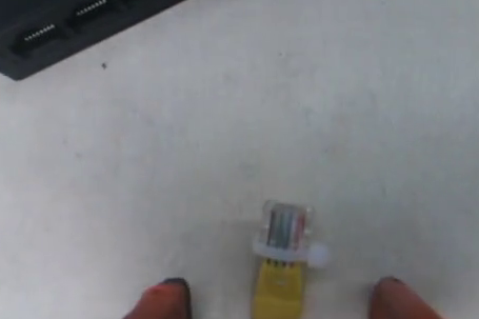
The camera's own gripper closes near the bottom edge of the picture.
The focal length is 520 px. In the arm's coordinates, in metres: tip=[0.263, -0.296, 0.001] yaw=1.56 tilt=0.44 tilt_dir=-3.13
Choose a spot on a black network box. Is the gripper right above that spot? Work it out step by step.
Black network box: pixel (24, 8)
Where the gripper would land: (284, 315)
Error right in the image ≈ -0.057 m
Error up in the image ≈ 0.068 m
Image right, in the arm's axes = (cos(yaw), sin(yaw)) = (cos(1.56), sin(1.56)) = (0.011, 1.000)
Image up, in the arm's axes = (-sin(yaw), cos(yaw)) = (-1.000, 0.011)
Move = error right × image right + error up × image up = -0.057 × (0.011, 1.000) + 0.068 × (-1.000, 0.011) = (-0.069, -0.056) m
New position = tip + move = (0.263, -0.296) + (-0.069, -0.056) = (0.194, -0.352) m
Length of the move = √((-0.069)² + (-0.056)²) = 0.089 m
Lined up (within 0.02 m)? 0.089 ≥ 0.02, so no
